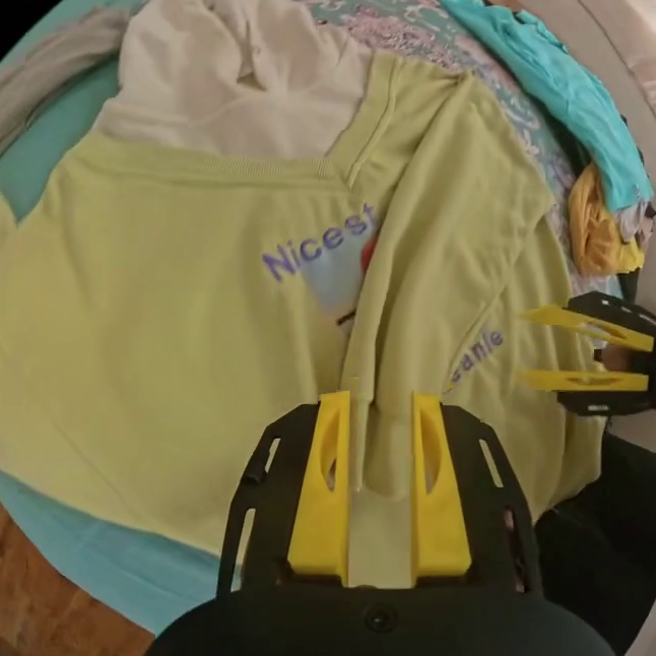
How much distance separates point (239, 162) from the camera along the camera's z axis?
0.213 m

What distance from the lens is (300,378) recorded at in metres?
0.205

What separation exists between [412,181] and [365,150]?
0.173 feet

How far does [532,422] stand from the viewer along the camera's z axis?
26.5cm

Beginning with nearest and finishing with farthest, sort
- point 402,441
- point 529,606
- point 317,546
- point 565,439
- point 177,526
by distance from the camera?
point 529,606
point 317,546
point 177,526
point 402,441
point 565,439

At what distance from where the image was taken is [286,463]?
0.083 metres

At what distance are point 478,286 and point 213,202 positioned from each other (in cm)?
24.0

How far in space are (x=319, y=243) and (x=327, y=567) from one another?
0.214m

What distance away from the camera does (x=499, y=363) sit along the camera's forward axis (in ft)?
0.849

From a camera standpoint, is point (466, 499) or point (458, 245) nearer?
point (466, 499)

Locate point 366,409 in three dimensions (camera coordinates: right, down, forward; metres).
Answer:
(0.027, 0.059, 0.202)

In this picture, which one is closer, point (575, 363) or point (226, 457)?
point (226, 457)

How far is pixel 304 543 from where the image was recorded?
57mm

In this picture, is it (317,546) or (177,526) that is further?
(177,526)

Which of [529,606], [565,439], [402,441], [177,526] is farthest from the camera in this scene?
[565,439]

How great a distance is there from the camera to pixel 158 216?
7.67 inches

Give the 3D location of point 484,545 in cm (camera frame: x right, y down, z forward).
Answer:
(3.7, 5.2, 4.7)

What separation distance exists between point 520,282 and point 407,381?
7.90 inches

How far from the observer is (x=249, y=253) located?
21.0 cm

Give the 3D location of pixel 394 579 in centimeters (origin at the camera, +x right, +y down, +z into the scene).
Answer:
(5.2, 23.0, 18.9)

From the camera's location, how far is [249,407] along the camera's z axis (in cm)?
19.4

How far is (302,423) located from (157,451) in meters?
0.130

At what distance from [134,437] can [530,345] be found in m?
0.386
